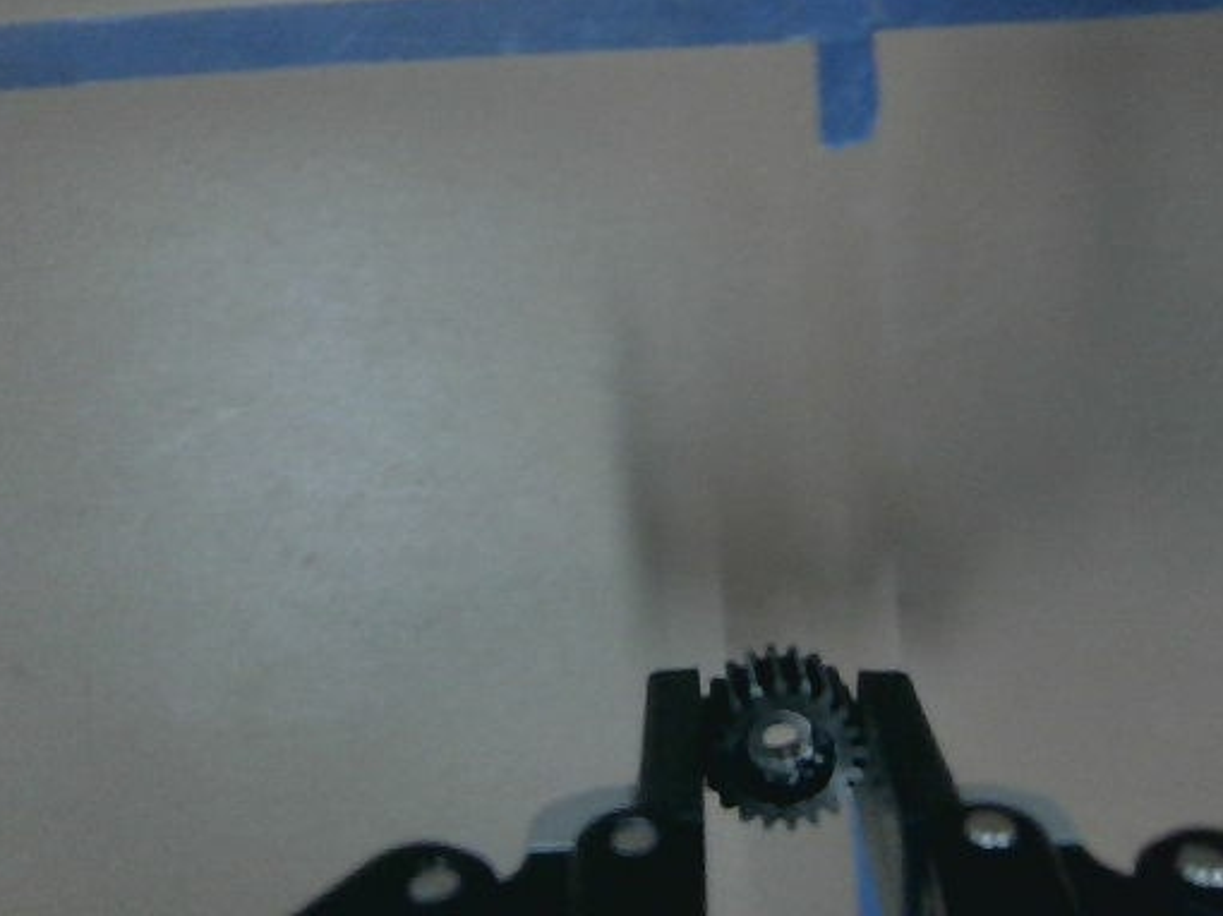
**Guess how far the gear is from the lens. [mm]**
146 mm.

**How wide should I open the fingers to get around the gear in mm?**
20 mm.

